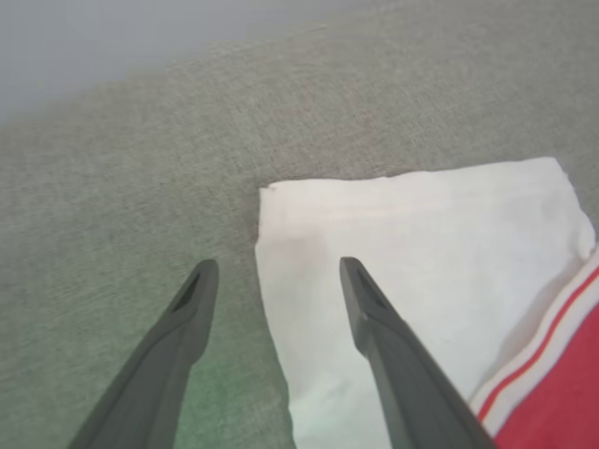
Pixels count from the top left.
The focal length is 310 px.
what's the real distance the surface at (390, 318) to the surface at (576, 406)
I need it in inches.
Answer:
4.9 inches
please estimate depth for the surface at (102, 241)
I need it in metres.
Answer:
0.122 metres
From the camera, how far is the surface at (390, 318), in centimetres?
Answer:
7.9 centimetres
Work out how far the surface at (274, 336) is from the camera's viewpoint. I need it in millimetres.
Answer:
123 millimetres
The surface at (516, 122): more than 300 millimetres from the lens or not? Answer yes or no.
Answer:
no
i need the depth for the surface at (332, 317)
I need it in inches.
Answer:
5.0 inches
